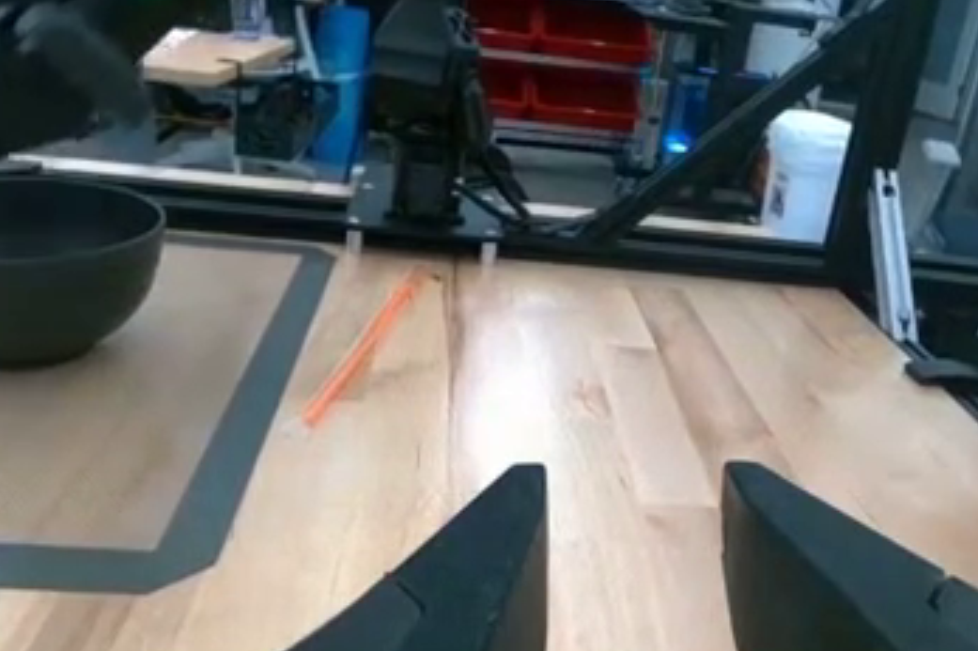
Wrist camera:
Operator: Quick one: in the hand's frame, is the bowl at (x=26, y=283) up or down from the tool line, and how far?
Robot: 0.059 m down
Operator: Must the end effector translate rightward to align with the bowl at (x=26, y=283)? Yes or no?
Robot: no
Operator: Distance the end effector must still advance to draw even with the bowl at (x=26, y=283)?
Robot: approx. 0.313 m
